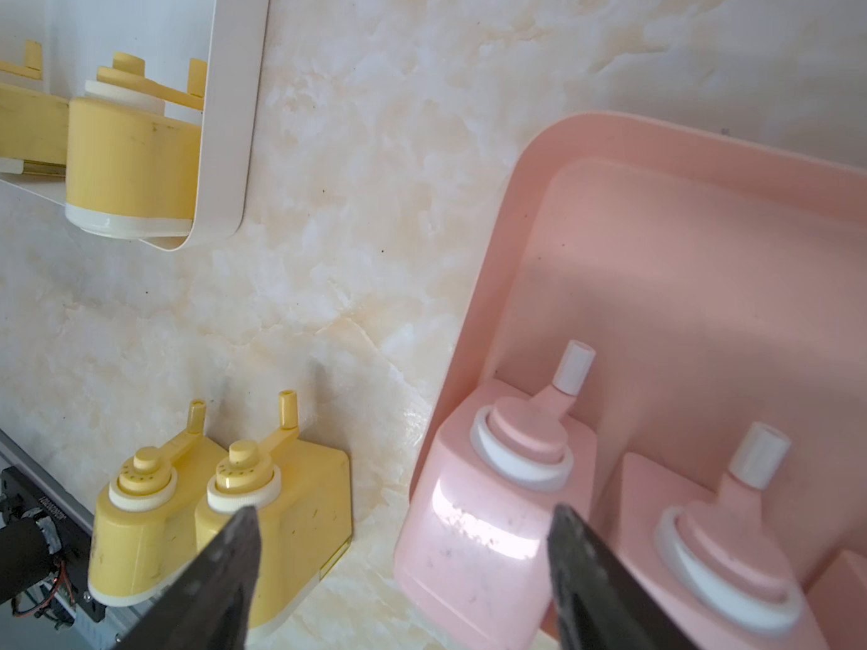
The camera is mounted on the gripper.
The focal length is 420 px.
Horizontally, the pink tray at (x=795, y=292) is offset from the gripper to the right.
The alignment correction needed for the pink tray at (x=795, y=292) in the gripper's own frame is 5.6 in right and 0.8 in up.
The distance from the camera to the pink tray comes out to 6.1 in.
